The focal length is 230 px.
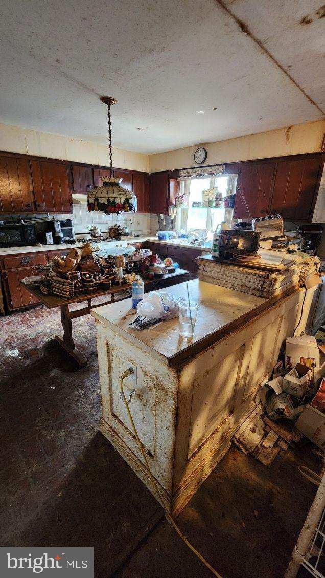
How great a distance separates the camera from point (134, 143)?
4453 millimetres

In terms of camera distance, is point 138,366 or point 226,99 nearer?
point 138,366

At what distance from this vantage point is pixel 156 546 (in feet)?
3.98

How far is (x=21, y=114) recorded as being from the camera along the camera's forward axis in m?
3.09

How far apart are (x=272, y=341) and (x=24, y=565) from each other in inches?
80.5

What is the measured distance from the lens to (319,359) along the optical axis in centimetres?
214

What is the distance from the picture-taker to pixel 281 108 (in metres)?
2.71

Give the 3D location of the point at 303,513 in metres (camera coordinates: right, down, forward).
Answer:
(0.83, 1.32, 1.36)

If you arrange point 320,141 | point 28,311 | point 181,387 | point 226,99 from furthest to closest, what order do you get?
point 28,311 > point 320,141 > point 226,99 > point 181,387

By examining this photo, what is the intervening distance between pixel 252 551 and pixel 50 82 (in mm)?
3832

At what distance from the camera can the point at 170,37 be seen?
5.27 feet

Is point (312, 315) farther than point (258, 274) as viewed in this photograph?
Yes

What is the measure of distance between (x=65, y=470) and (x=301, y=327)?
2.53m

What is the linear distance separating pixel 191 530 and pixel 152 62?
10.6 ft

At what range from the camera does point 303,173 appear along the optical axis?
3303 mm

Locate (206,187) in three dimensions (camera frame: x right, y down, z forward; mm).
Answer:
(905, -2072, 4738)

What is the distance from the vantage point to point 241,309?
1504 millimetres

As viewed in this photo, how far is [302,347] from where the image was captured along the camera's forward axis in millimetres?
2107

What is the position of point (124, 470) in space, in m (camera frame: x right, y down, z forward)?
(-0.26, 1.22, 1.56)

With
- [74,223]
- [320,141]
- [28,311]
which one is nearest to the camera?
[320,141]

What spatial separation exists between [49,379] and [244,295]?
2.05 metres

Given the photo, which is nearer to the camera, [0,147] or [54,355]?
[54,355]

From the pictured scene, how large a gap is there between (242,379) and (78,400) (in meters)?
1.46
